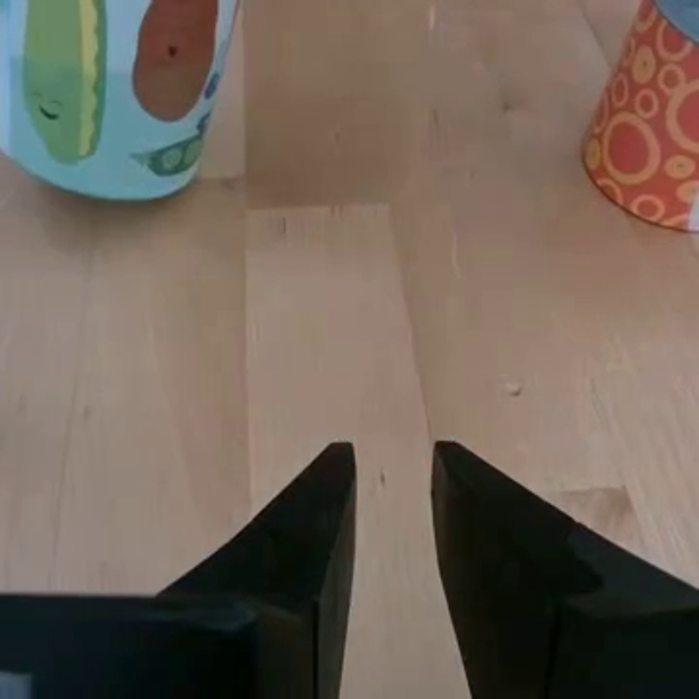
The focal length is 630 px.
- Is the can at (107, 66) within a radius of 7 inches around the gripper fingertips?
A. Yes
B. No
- A. Yes
